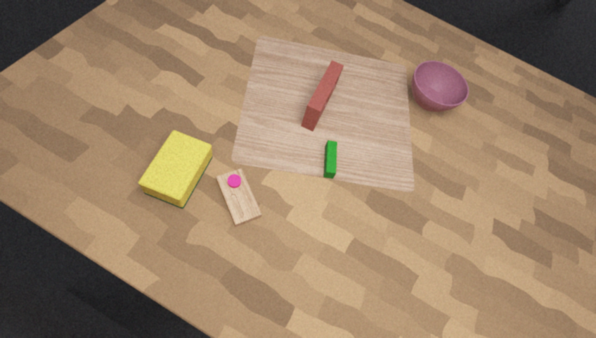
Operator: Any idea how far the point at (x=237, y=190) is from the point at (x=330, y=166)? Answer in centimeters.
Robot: 15.0
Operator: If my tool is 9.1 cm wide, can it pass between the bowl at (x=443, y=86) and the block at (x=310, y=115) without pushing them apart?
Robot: Yes.
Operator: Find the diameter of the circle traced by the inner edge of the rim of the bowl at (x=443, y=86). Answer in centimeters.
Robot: 10.2
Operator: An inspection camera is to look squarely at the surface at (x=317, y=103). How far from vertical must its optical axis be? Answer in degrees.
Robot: 0
